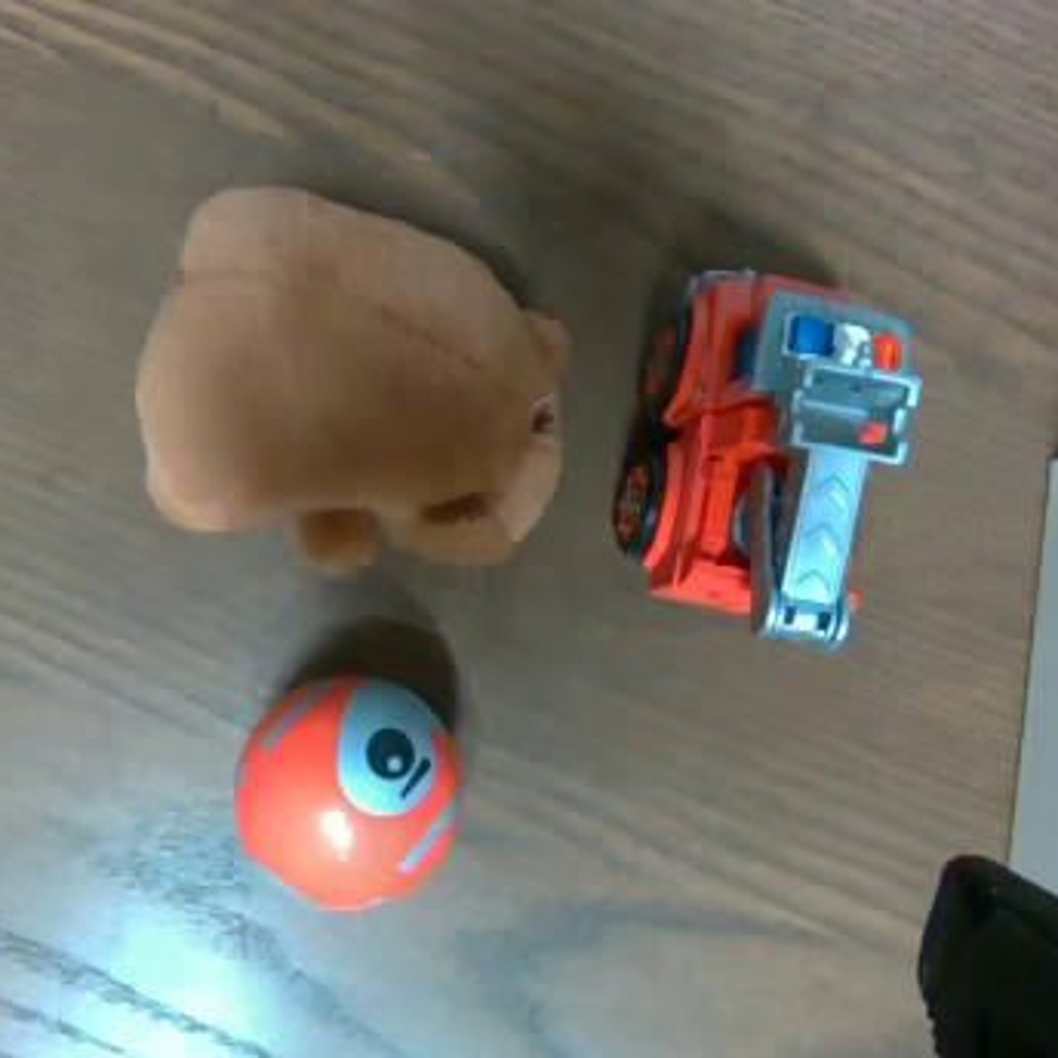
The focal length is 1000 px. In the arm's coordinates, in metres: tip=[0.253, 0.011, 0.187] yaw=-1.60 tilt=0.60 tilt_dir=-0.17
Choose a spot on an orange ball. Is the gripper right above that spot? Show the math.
Orange ball: pixel (346, 795)
Going straight down, the gripper lands at: (374, 778)
Error right in the image ≈ -0.007 m
Error up in the image ≈ -0.004 m
Image right, in the arm's axes = (cos(yaw), sin(yaw)) = (cos(-1.60), sin(-1.60)) = (-0.029, -1.000)
Image up, in the arm's axes = (-sin(yaw), cos(yaw)) = (1.000, -0.029)
Move = error right · image right + error up · image up = -0.007 · (-0.029, -1.000) + (-0.004) · (1.000, -0.029) = (-0.004, 0.007) m
New position = tip + move = (0.253, 0.011) + (-0.004, 0.007) = (0.249, 0.018) m
Length of the move = √((-0.004)² + 0.007²) = 0.008 m
Lined up (within 0.02 m)? 0.008 < 0.02, so yes
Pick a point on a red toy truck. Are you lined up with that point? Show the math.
Red toy truck: pixel (776, 398)
Going straight down, the gripper lands at: (374, 778)
Error right in the image ≈ 0.093 m
Error up in the image ≈ 0.090 m
Image right, in the arm's axes = (cos(yaw), sin(yaw)) = (cos(-1.60), sin(-1.60)) = (-0.029, -1.000)
Image up, in the arm's axes = (-sin(yaw), cos(yaw)) = (1.000, -0.029)
Move = error right · image right + error up · image up = 0.093 · (-0.029, -1.000) + 0.090 · (1.000, -0.029) = (0.087, -0.096) m
New position = tip + move = (0.253, 0.011) + (0.087, -0.096) = (0.340, -0.085) m
Length of the move = √(0.087² + (-0.096)²) = 0.130 m
Lined up (within 0.02 m)? 0.130 ≥ 0.02, so no
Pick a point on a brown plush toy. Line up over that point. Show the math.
Brown plush toy: pixel (352, 367)
Going straight down, the gripper lands at: (374, 778)
Error right in the image ≈ -0.008 m
Error up in the image ≈ 0.089 m
Image right, in the arm's axes = (cos(yaw), sin(yaw)) = (cos(-1.60), sin(-1.60)) = (-0.029, -1.000)
Image up, in the arm's axes = (-sin(yaw), cos(yaw)) = (1.000, -0.029)
Move = error right · image right + error up · image up = -0.008 · (-0.029, -1.000) + 0.089 · (1.000, -0.029) = (0.089, 0.005) m
New position = tip + move = (0.253, 0.011) + (0.089, 0.005) = (0.342, 0.016) m
Length of the move = √(0.089² + 0.005²) = 0.089 m
Already lined up (within 0.02 m)? 0.089 ≥ 0.02, so no
